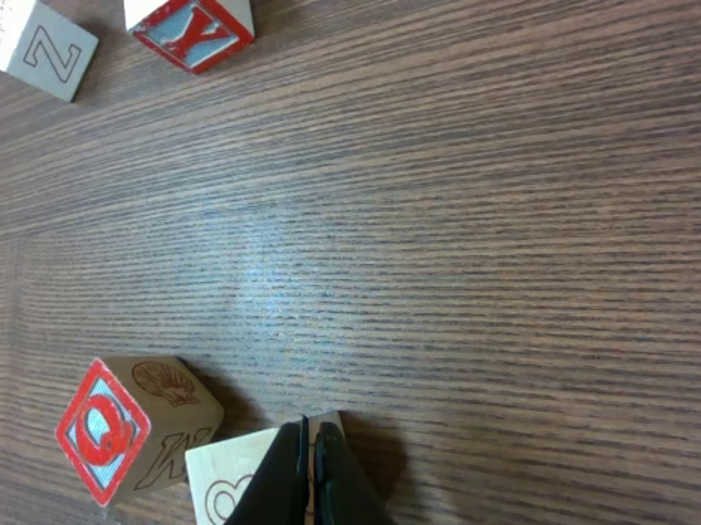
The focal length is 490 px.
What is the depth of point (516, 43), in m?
0.121
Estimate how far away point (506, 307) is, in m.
0.114
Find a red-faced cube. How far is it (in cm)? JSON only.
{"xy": [197, 30], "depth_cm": 15.5}
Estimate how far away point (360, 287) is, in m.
0.133
